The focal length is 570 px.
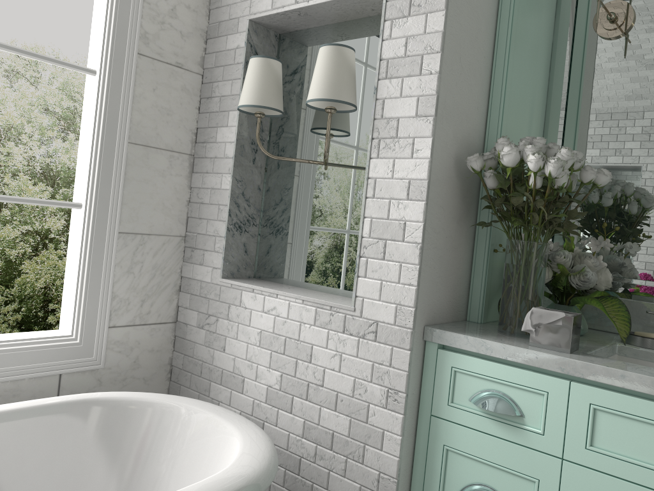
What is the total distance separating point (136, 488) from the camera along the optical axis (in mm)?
1886

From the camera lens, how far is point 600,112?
2.21m

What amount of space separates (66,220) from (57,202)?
5.64 meters

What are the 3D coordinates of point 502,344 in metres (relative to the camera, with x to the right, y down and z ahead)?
(0.51, 0.36, 1.65)

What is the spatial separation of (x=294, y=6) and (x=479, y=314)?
136cm

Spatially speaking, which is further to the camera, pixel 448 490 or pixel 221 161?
pixel 221 161

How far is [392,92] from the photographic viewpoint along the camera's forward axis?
188cm

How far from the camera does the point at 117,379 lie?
234 cm

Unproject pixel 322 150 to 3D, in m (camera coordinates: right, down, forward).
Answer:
(-0.02, -0.29, 2.30)

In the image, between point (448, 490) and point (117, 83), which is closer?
point (448, 490)

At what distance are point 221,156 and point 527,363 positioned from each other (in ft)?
4.84

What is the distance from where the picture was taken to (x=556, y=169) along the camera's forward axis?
5.39 ft

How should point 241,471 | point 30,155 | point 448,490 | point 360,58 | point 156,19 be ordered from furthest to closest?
point 30,155
point 156,19
point 360,58
point 448,490
point 241,471

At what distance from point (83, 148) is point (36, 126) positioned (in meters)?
5.41

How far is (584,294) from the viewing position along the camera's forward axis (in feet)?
6.52

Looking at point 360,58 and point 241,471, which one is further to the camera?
point 360,58

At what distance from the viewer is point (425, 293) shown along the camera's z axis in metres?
1.81

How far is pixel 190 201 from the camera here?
2.54 metres

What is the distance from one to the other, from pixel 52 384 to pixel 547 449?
174 cm

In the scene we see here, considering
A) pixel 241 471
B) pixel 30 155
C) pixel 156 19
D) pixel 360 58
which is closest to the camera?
pixel 241 471

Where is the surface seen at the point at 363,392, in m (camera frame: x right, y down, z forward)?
(0.12, 0.56, 1.86)

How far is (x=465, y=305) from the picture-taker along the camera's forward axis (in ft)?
6.66

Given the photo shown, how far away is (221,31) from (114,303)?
1.25 m
